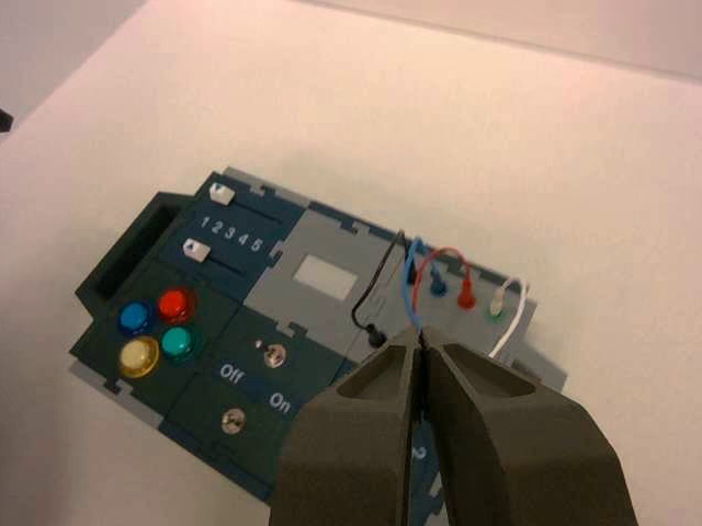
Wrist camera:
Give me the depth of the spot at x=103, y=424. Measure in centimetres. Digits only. 45.0
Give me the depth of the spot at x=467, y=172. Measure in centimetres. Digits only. 49.8
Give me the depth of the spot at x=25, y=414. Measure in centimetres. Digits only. 47.2
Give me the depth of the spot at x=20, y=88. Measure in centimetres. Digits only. 67.3
